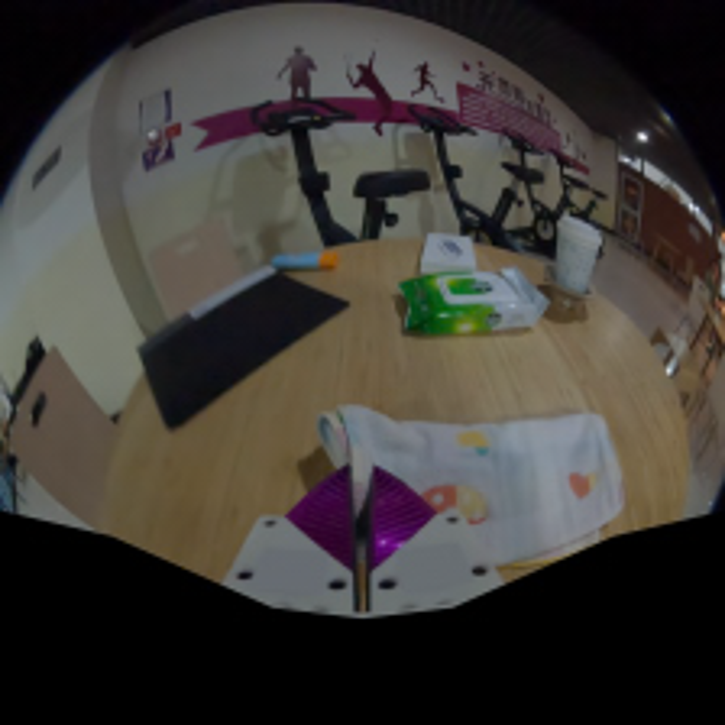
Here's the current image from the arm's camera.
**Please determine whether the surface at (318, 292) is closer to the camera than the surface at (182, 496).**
No.

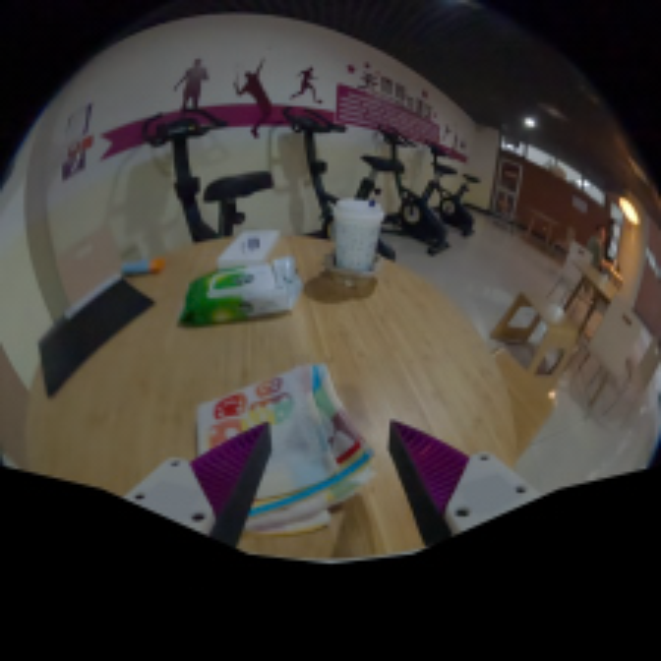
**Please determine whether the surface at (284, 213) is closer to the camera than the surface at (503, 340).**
No.

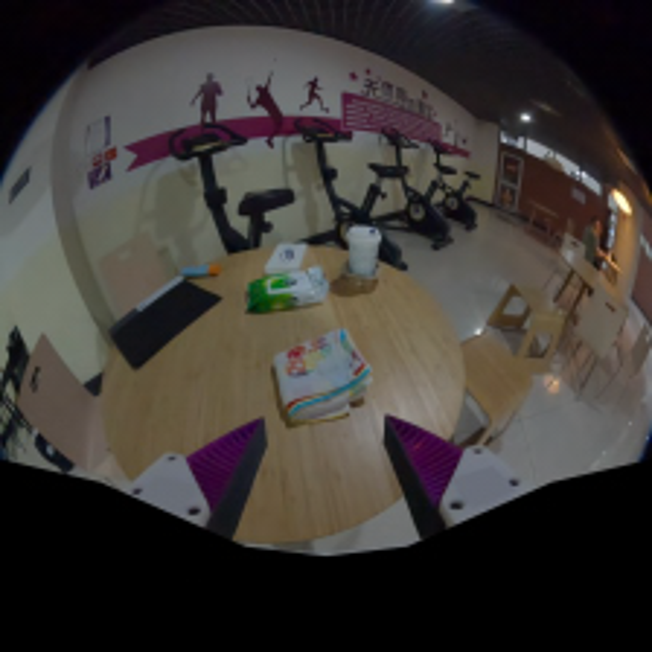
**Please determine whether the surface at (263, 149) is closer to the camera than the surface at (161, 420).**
No.

